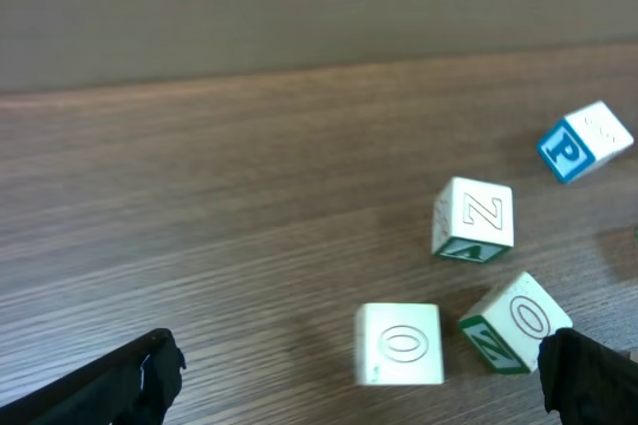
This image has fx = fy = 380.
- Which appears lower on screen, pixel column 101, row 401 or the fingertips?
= pixel column 101, row 401
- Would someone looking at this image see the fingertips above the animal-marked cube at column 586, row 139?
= no
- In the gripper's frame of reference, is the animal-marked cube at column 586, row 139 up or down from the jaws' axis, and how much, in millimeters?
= up 18
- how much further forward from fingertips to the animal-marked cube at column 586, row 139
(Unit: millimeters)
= 128
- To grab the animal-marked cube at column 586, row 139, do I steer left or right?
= right
